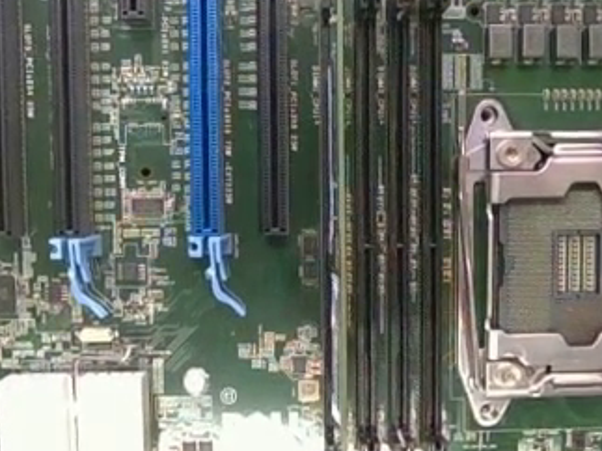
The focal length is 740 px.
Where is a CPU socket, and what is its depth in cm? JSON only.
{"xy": [578, 280], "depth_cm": 23.4}
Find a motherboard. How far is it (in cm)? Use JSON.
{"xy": [280, 133], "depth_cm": 22.5}
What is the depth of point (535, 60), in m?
0.230
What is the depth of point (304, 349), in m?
0.235
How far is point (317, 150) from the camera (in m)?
0.231
